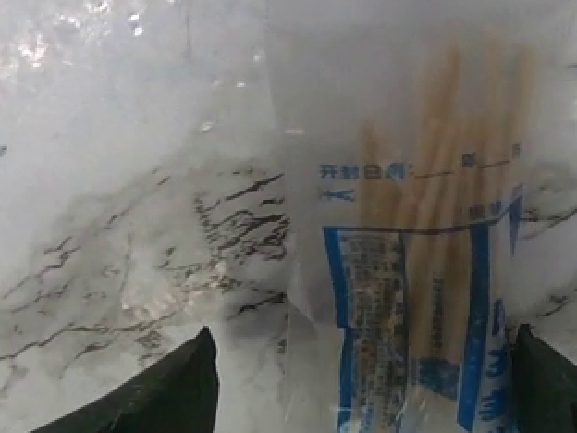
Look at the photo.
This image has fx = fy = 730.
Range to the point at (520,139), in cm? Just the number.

13.2

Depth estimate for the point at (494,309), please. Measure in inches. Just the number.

5.1

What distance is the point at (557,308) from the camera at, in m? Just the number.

0.146

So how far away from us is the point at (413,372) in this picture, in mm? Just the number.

134

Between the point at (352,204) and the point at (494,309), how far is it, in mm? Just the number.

33

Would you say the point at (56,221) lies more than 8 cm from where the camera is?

yep

